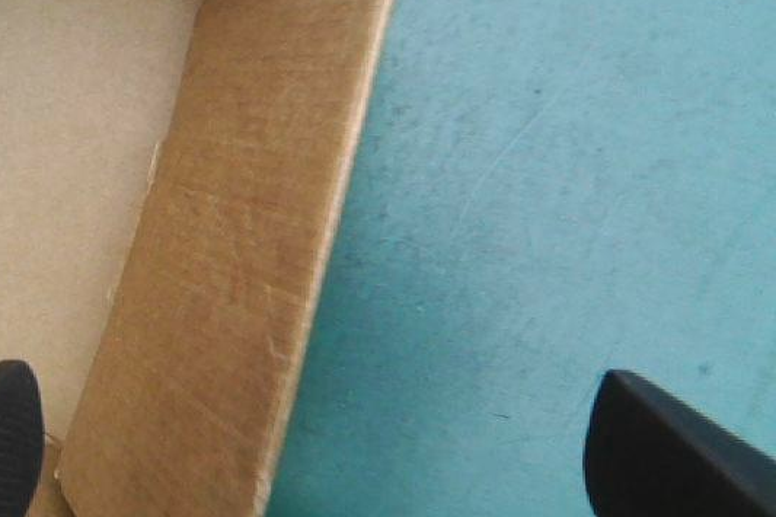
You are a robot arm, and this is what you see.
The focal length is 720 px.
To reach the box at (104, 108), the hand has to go left.
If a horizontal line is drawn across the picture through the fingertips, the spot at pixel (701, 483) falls below it.
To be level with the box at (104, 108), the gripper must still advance 7 in.
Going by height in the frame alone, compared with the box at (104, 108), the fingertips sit lower.
